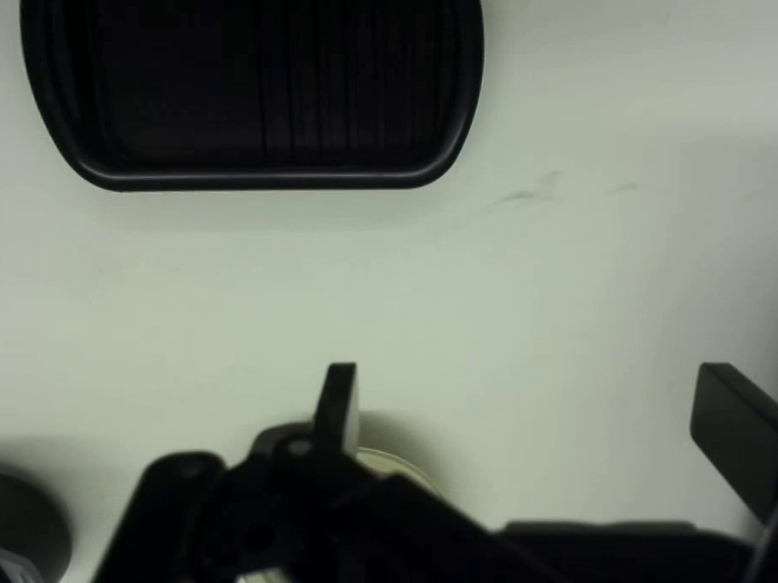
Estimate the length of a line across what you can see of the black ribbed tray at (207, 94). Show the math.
Real span ≈ 25.5 cm
Edge pixels: (35, 95), (477, 95)
Span in the image = 477 - 35 = 442 px
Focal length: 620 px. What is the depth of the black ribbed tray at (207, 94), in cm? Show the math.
Depth = focal length * real span / span in the image = 620 * 25.5 / 442 = 35.8 cm
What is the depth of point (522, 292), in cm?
42.9
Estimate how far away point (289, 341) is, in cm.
43.4
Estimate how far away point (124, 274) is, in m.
0.419
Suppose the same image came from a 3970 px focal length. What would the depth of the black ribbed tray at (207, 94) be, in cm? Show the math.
Depth = focal length * real span / span in the image = 3970 * 25.5 / 442 = 229.0 cm
